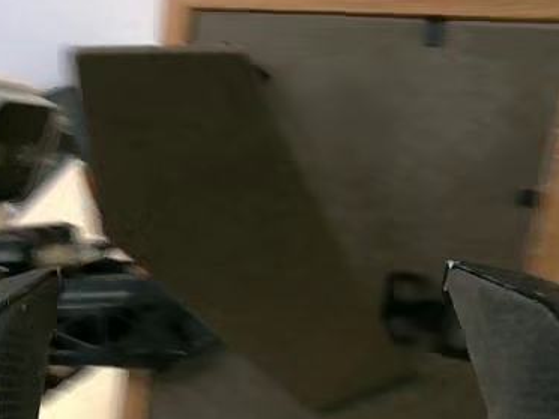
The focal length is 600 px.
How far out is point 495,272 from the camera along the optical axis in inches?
3.87

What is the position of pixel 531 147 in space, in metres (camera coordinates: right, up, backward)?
(0.065, 0.016, -0.165)

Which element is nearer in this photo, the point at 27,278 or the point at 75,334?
the point at 27,278

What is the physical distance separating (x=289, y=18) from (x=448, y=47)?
0.046 metres

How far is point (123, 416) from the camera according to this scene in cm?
20.8

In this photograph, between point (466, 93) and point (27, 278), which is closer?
point (27, 278)

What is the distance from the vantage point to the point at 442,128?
17.0 centimetres

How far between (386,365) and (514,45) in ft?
0.314

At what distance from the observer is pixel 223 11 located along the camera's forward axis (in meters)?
0.188

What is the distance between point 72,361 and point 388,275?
105mm

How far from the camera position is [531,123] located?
0.541 feet

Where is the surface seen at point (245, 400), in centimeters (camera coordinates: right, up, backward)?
(-1.1, -6.5, -19.9)

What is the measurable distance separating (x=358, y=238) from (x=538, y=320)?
98mm

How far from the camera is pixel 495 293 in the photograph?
0.305ft

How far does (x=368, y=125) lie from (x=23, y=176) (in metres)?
0.133

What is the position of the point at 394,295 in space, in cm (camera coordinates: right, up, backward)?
(3.3, -2.5, -17.8)

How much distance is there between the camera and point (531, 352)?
0.270ft

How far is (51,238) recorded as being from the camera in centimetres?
21.4

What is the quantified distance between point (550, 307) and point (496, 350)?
0.015 meters

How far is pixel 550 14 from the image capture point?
0.160m
